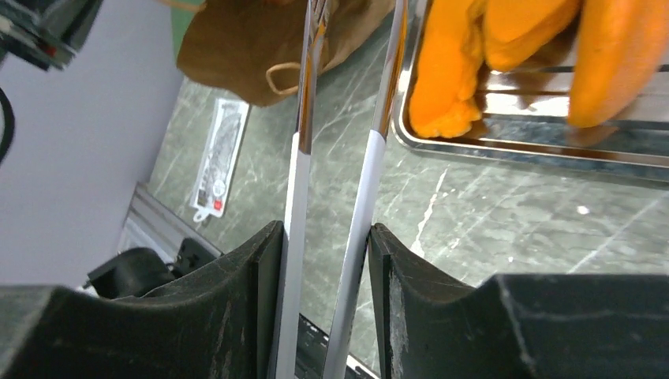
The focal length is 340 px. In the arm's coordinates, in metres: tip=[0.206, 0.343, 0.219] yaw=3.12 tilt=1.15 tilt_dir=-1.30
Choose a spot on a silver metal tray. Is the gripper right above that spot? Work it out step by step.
Silver metal tray: at (519, 134)
Going straight down, the gripper lands at: (327, 230)
Offset right in the image ≈ 0.062 m
Offset up in the image ≈ 0.093 m
Image right, in the arm's axes = (cos(yaw), sin(yaw)) = (cos(3.12), sin(3.12)) = (-1.000, 0.022)
Image up, in the arm's axes = (-sin(yaw), cos(yaw)) = (-0.022, -1.000)
Move = offset right × image right + offset up × image up = 0.062 × (-1.000, 0.022) + 0.093 × (-0.022, -1.000) = (-0.064, -0.092) m
New position = tip + move = (0.206, 0.343) + (-0.064, -0.092) = (0.142, 0.251) m
Length of the move = √((-0.064)² + (-0.092)²) = 0.112 m
Lined up (within 0.02 m)? 0.112 ≥ 0.02, so no
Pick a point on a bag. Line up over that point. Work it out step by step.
Bag: at (240, 53)
Going straight down, the gripper lands at: (327, 230)
Offset right in the image ≈ -0.183 m
Offset up in the image ≈ 0.199 m
Image right, in the arm's axes = (cos(yaw), sin(yaw)) = (cos(3.12), sin(3.12)) = (-1.000, 0.022)
Image up, in the arm's axes = (-sin(yaw), cos(yaw)) = (-0.022, -1.000)
Move = offset right × image right + offset up × image up = -0.183 × (-1.000, 0.022) + 0.199 × (-0.022, -1.000) = (0.179, -0.203) m
New position = tip + move = (0.206, 0.343) + (0.179, -0.203) = (0.385, 0.140) m
Length of the move = √(0.179² + (-0.203)²) = 0.271 m
Lined up before moving (within 0.02 m)? 0.271 ≥ 0.02, so no
